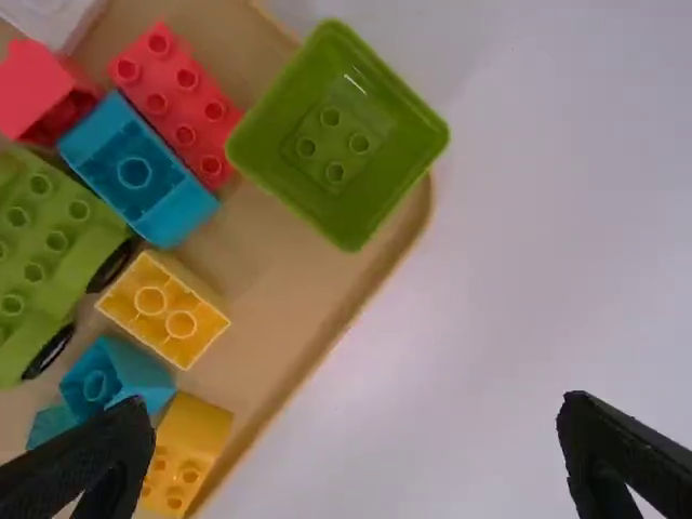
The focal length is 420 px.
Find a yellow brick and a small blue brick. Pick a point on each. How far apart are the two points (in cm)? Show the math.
Yellow brick: pixel (159, 302), depth ≈ 18.5 cm
Small blue brick: pixel (121, 157), depth ≈ 17.1 cm
Offset in the image plane ≈ 6.1 cm
Depth offset = 18.5 - 17.1 = 1.4 cm
Straight-line distance = √(offset in the image plane² + depth offset²) = √(6.1² + 1.4²) = 6.3 cm
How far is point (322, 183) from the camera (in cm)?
17.6
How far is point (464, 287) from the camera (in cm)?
23.2
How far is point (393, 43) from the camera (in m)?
0.199
